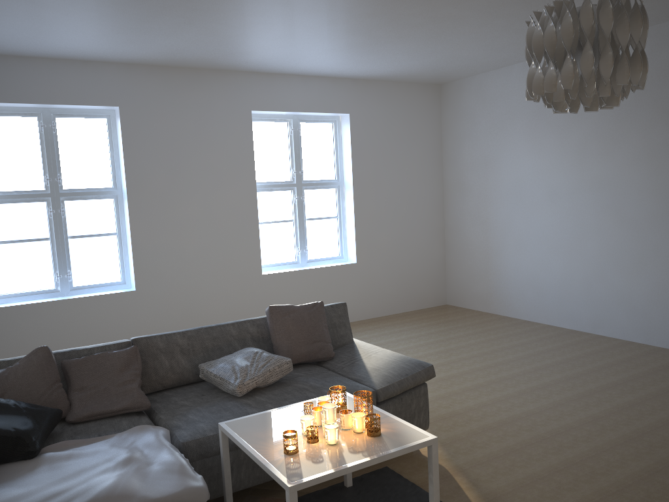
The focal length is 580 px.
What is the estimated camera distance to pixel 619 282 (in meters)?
5.45

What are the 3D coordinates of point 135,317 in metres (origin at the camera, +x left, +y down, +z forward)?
(1.90, 0.55, 5.53)

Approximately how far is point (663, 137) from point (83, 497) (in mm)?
5066

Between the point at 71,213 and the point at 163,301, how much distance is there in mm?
1173

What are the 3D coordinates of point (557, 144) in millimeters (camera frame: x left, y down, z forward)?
(-2261, -1169, 5870)

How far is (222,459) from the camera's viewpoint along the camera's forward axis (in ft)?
8.58

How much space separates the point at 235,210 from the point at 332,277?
54.7 inches

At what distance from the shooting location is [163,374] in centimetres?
335

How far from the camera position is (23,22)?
4002 millimetres

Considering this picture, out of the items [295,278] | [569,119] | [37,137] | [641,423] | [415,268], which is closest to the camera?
[641,423]

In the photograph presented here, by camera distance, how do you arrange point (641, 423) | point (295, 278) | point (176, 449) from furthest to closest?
1. point (295, 278)
2. point (641, 423)
3. point (176, 449)

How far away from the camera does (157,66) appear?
5.47 metres

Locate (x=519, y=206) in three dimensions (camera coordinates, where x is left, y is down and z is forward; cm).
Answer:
(-204, -59, 637)

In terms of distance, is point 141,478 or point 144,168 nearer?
point 141,478

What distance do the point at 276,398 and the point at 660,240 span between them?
385 centimetres

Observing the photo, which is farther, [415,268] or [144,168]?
[415,268]

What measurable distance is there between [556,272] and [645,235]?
3.39ft

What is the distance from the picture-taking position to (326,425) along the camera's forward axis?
2354 mm

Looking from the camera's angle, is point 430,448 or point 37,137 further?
point 37,137

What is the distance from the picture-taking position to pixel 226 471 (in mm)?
2621

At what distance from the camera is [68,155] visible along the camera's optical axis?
17.6 ft

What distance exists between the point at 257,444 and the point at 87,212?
3900 mm

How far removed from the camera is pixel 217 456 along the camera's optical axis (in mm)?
2736
